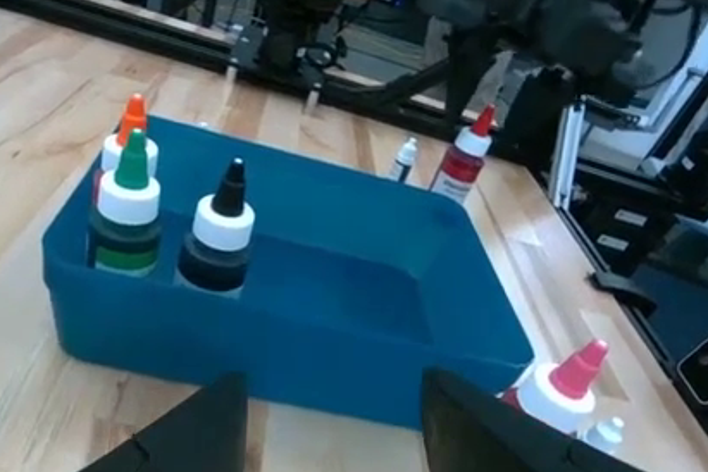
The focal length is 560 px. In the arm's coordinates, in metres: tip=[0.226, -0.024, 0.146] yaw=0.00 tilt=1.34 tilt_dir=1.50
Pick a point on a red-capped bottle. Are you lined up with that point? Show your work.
Red-capped bottle: pixel (462, 164)
Going straight down, the gripper lands: below the image
Error right in the image ~ 0.160 m
Error up in the image ~ 0.386 m
Image right, in the arm's axes = (cos(yaw), sin(yaw)) = (cos(0.00), sin(0.00)) = (1.000, 0.000)
Image up, in the arm's axes = (-sin(yaw), cos(yaw)) = (0.000, 1.000)
Move = error right * image right + error up * image up = 0.160 * (1.000, 0.000) + 0.386 * (0.000, 1.000) = (0.160, 0.386) m
Target = tip + move = (0.226, -0.024) + (0.160, 0.386) = (0.386, 0.362) m
Length of the move = sqrt(0.160**2 + 0.386**2) = 0.418 m
Lined up (within 0.02 m)? 0.418 >= 0.02, so no
